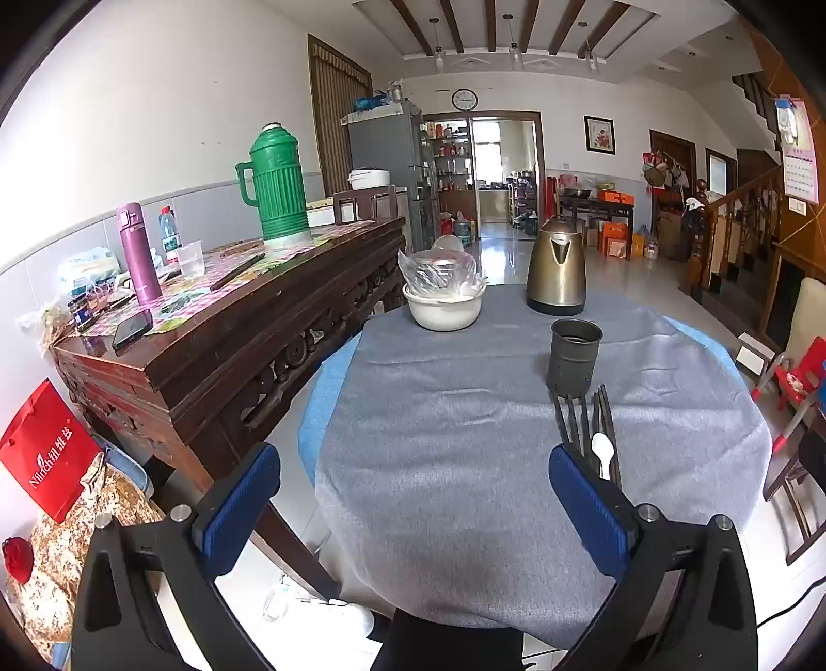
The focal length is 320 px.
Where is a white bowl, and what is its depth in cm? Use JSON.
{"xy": [437, 315], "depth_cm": 64.1}
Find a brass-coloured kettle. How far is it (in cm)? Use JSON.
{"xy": [555, 289], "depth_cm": 66.5}
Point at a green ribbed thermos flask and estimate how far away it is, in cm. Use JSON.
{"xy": [279, 201], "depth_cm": 64.1}
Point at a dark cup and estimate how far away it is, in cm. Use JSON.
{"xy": [574, 343], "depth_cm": 39.7}
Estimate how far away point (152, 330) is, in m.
0.33
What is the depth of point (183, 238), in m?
1.11
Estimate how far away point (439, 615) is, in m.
0.21
